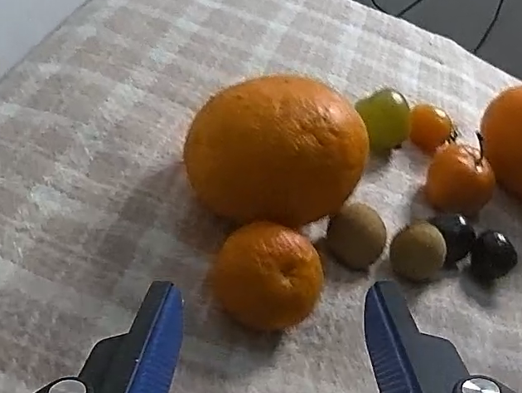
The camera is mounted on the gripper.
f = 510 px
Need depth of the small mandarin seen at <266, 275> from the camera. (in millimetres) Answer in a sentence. Looking through the camera, the small mandarin seen at <266, 275> is about 179 millimetres away.
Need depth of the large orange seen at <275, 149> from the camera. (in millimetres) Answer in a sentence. Looking through the camera, the large orange seen at <275, 149> is about 197 millimetres away.
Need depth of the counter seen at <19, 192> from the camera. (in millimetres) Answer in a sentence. Looking through the camera, the counter seen at <19, 192> is about 211 millimetres away.
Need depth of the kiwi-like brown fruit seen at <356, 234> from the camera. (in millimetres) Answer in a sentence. Looking through the camera, the kiwi-like brown fruit seen at <356, 234> is about 228 millimetres away.
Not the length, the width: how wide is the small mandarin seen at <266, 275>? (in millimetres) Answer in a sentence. Measured across, the small mandarin seen at <266, 275> comes to 42 millimetres.
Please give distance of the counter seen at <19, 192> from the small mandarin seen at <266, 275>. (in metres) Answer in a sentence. The actual distance between the counter seen at <19, 192> and the small mandarin seen at <266, 275> is close to 0.121 metres.
